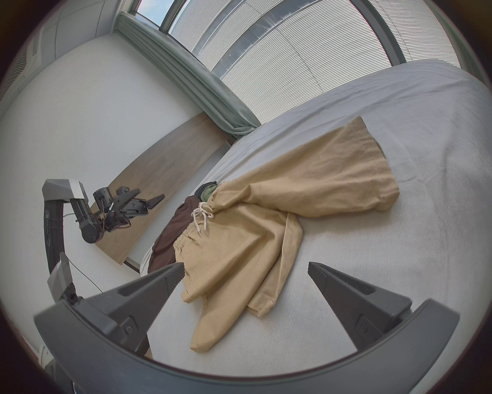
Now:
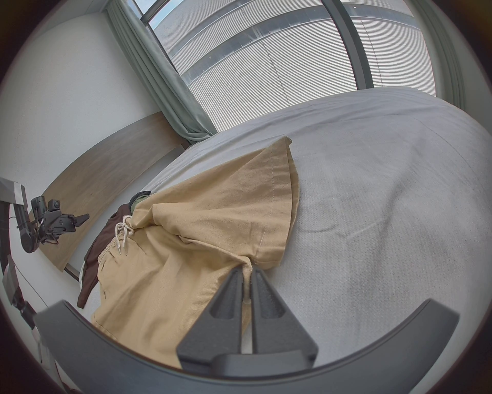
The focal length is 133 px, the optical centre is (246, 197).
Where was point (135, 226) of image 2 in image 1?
[220, 207]
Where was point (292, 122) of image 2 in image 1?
[346, 105]
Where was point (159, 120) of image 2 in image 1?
[204, 120]
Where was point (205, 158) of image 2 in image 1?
[266, 146]
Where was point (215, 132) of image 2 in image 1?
[259, 125]
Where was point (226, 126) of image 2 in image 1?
[267, 117]
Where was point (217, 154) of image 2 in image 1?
[278, 140]
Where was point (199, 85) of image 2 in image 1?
[236, 81]
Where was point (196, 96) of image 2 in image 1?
[235, 93]
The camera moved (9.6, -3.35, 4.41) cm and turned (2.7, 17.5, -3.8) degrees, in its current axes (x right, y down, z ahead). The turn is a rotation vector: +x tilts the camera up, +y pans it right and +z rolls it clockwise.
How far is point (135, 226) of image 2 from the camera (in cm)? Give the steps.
Match in image 1: (220, 207)
Lens distortion: too large to triangulate
Depth ≈ 24.0 cm
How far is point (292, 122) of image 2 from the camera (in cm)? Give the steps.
Match in image 1: (346, 105)
Lens distortion: too large to triangulate
Depth ≈ 39.4 cm
